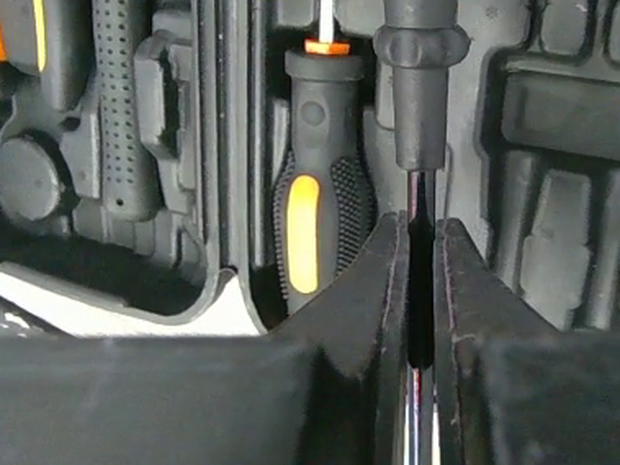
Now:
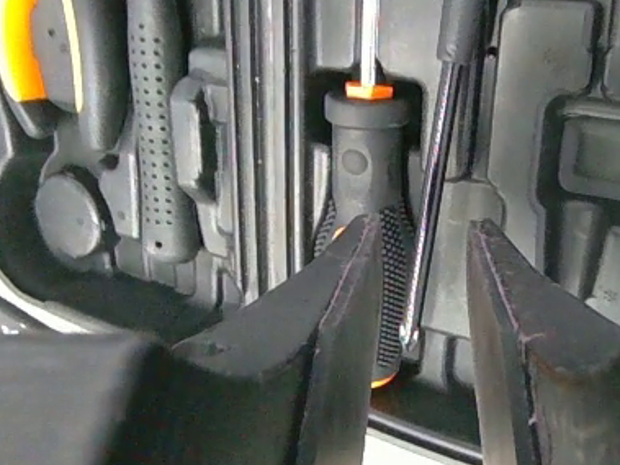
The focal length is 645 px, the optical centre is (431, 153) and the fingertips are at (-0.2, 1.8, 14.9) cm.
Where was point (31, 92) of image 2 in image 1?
out of view
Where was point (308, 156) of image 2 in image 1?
[268, 110]
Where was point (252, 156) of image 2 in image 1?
[215, 110]
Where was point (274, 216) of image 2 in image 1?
[235, 169]
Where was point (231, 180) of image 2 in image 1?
[193, 136]
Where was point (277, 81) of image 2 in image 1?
[240, 37]
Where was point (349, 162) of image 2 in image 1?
[308, 114]
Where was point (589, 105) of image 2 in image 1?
[529, 60]
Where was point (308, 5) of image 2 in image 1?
out of view
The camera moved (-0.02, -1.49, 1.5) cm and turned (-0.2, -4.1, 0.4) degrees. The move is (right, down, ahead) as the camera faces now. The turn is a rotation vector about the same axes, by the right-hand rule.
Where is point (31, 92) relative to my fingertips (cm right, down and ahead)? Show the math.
Same point in image 1: out of view, so can't triangulate
Estimated depth: about 24.4 cm
Right of the camera: about -15.3 cm
Down from the camera: about -2.3 cm
Offset = (right, down, depth) - fingertips = (-15.3, -2.3, 24.4) - (-0.2, 1.8, 14.9) = (-15.1, -4.1, 9.5) cm
Between the fingers? no
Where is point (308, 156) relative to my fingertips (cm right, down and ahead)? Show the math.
Same point in image 1: (268, 110)
Lens distortion: small
Without the rotation = (268, 110) rotated by (0.2, 4.1, -0.4) degrees = (316, 109)
Disparity in y = 109 - 156 = -47 px
Pixels from centre = 109 - 153 = -44 px
Depth = (focal length * move down - pixels from centre * move ahead) / disparity = (645 * (-1.49) - (-44) * 1.5) / (-47) = (-961.05 - (-66)) / (-47) = -895.05 / (-47) = 19.0 cm
Right of the camera = (x - centre x) * depth / focal length = (308 - 431) * 19.0 / 645 = -3.6 cm
Down from the camera = (y - centre y) * depth / focal length = (156 - 153) * 19.0 / 645 = 0.1 cm
Offset = (right, down, depth) - fingertips = (-3.6, 0.1, 19.0) - (-0.2, 1.8, 14.9) = (-3.4, -1.7, 4.1) cm
Between the fingers? no
